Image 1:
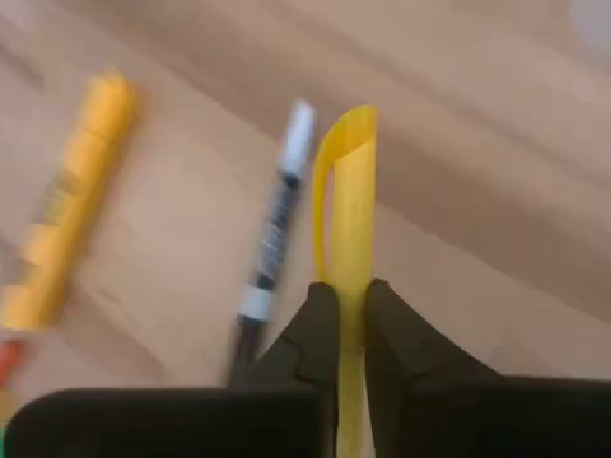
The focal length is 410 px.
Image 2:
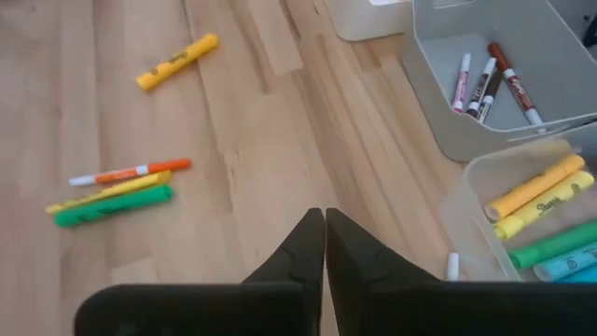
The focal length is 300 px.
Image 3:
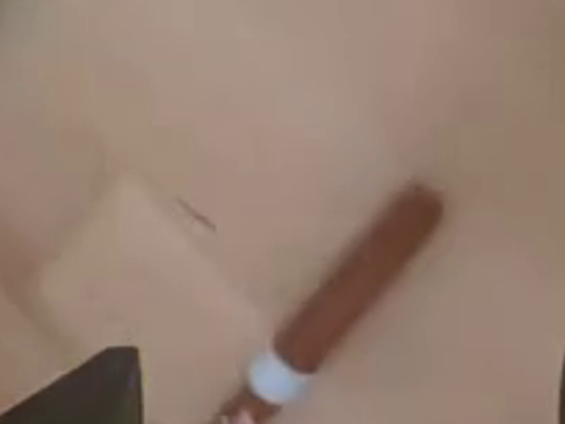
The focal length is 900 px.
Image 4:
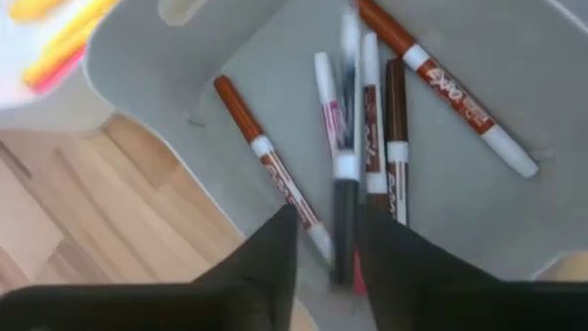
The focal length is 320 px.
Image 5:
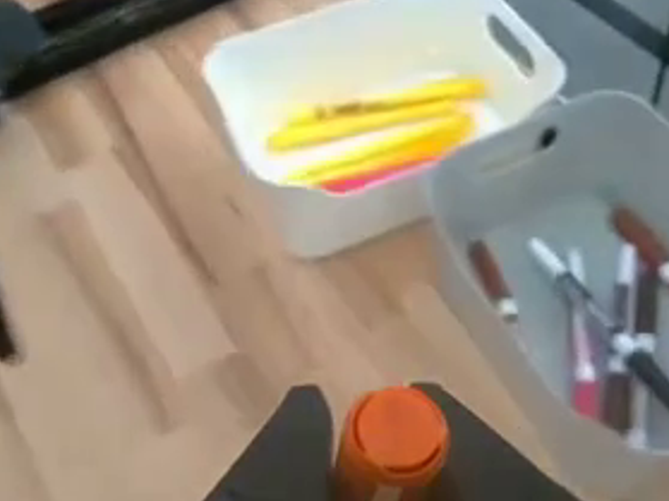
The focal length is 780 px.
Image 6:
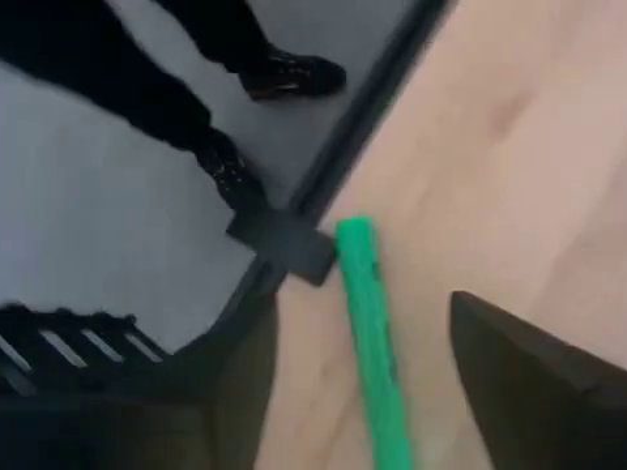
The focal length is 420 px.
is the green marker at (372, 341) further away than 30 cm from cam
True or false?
False.
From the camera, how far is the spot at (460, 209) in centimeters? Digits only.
19.1
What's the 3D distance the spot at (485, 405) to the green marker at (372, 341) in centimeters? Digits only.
9.7
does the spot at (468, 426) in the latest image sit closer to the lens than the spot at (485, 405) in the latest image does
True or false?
False.
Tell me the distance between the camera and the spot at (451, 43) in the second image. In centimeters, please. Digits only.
40.2
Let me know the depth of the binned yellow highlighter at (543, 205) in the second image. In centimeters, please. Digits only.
29.4
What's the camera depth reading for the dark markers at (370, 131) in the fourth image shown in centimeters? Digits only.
17.7
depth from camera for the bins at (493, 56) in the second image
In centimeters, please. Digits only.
38.5
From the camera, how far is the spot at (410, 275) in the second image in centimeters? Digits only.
6.2
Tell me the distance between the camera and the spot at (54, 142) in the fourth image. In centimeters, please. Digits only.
23.0
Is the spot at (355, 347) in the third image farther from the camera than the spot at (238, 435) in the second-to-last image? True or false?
False.
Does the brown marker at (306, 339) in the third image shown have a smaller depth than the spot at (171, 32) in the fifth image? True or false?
True.
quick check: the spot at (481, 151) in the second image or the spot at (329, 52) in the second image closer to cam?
spot at (481, 151) in the second image
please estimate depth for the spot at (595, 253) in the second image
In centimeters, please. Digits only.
27.4
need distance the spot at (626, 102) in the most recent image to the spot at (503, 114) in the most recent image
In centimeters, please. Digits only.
5.0
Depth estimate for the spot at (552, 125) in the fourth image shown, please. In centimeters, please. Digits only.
14.7
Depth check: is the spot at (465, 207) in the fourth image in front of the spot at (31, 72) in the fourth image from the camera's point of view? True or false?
True.
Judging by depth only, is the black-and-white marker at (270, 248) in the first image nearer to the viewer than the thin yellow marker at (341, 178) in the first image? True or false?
False.
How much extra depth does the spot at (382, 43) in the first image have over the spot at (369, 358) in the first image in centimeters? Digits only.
9.7
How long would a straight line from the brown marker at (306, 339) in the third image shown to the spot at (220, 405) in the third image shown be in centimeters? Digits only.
3.3
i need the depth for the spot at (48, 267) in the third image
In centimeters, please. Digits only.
21.8
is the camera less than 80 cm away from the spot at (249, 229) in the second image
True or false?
True.
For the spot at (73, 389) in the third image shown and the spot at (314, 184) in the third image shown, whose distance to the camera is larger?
spot at (314, 184) in the third image shown
